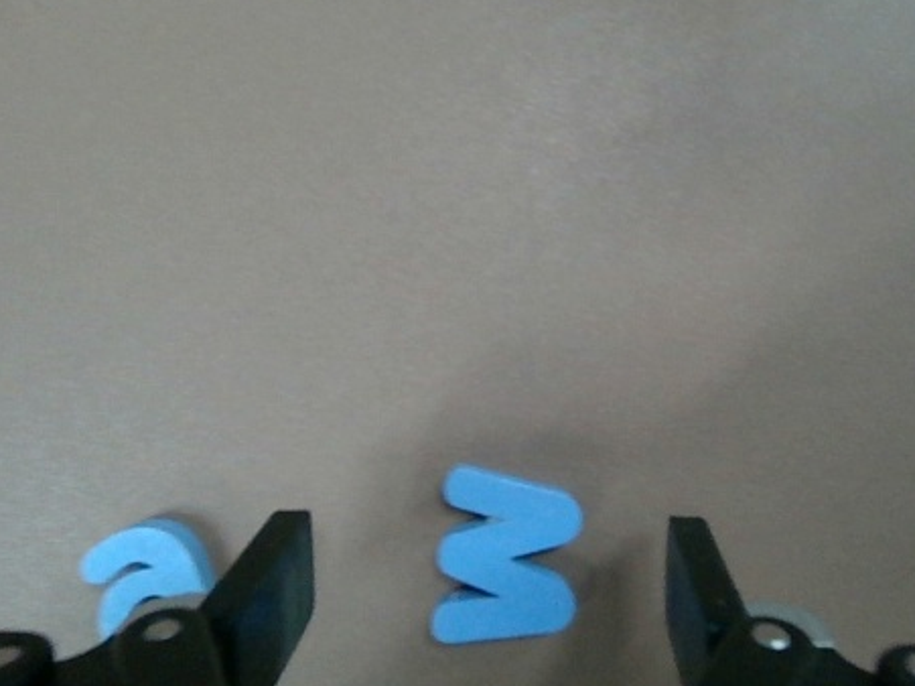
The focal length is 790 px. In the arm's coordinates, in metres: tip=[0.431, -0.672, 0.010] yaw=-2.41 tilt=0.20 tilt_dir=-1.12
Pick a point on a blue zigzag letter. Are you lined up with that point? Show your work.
Blue zigzag letter: at (508, 557)
Spot straight below the gripper: (489, 555)
Error right in the picture ≈ 0.005 m
Error up in the picture ≈ 0.000 m
Picture right, in the arm's axes = (cos(yaw), sin(yaw)) = (cos(-2.41), sin(-2.41)) = (-0.744, -0.668)
Picture up, in the arm's axes = (-sin(yaw), cos(yaw)) = (0.668, -0.744)
Move = error right * picture right + error up * picture up = 0.005 * (-0.744, -0.668) + 0.000 * (0.668, -0.744) = (-0.004, -0.003) m
Goal = tip + move = (0.431, -0.672) + (-0.004, -0.003) = (0.427, -0.675) m
Length of the move = sqrt((-0.004)^2 + (-0.003)^2) = 0.005 m
Lined up (within 0.02 m)? 0.005 < 0.02, so yes
